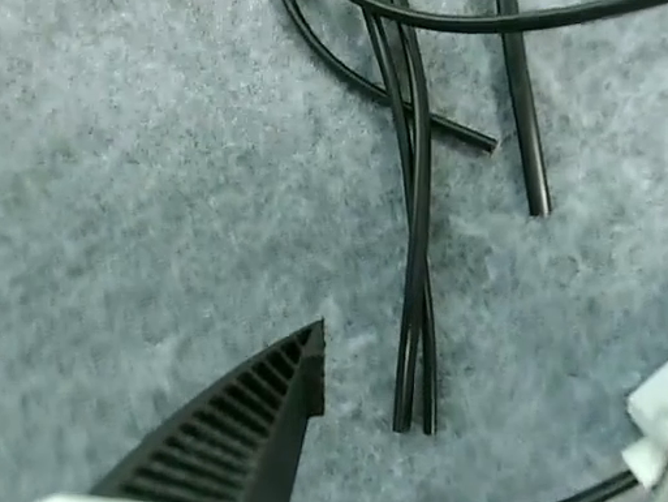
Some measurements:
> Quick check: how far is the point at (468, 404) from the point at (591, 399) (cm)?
2.8
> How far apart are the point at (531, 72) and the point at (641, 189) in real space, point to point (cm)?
3.9
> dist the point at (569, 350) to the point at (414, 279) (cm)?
4.0
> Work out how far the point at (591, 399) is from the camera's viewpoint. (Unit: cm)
13.6
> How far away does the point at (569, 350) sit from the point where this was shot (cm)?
13.9
